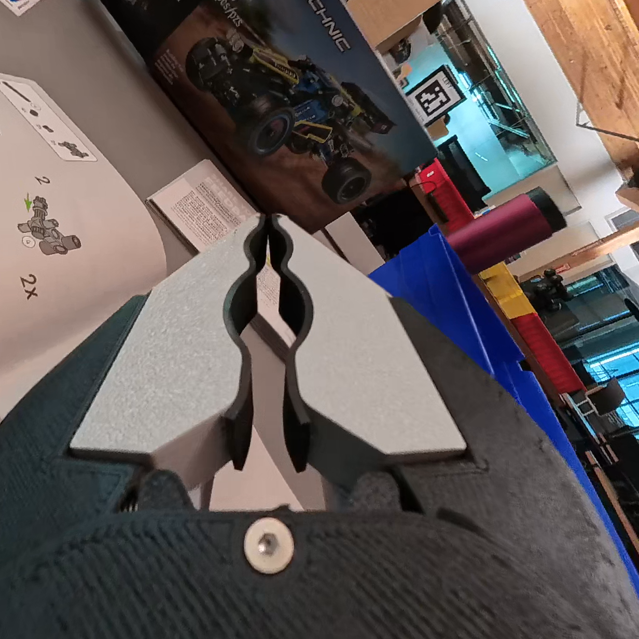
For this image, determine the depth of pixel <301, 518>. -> 0.057 m.
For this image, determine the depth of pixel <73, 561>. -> 0.050 m.
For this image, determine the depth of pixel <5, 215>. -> 0.126 m.
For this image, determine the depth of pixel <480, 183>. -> 2.738 m.
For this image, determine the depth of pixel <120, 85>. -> 0.243 m.
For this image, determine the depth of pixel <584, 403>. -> 5.473 m.
